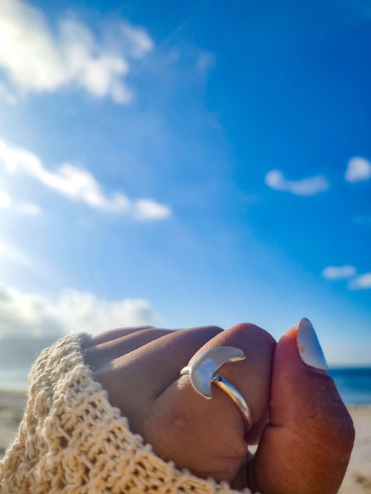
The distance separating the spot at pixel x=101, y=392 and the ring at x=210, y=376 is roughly 32 mm.
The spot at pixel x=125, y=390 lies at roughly 158 mm from the camera.
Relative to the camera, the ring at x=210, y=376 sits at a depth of 143 mm.
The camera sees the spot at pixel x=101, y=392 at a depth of 156 mm.
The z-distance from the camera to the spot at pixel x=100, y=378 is 163 mm.
